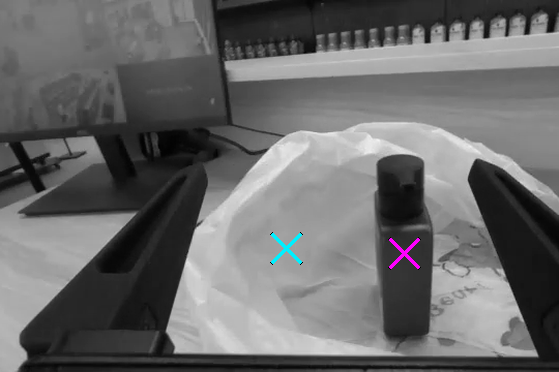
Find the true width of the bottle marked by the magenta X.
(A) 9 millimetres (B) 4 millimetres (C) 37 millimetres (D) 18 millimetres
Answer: C
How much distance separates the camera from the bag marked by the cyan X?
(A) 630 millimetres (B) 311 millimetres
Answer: B
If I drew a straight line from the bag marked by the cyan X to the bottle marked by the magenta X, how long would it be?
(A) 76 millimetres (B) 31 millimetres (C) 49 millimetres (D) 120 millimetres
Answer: D
